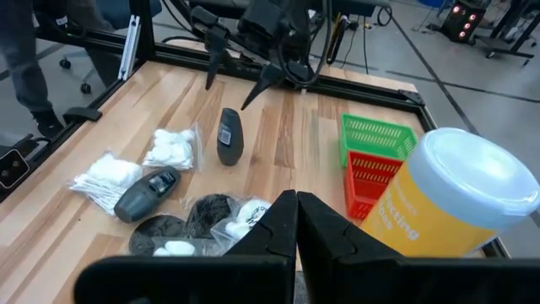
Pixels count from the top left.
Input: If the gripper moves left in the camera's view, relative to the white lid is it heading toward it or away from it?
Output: Away from it
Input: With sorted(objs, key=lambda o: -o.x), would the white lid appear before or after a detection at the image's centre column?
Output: Before
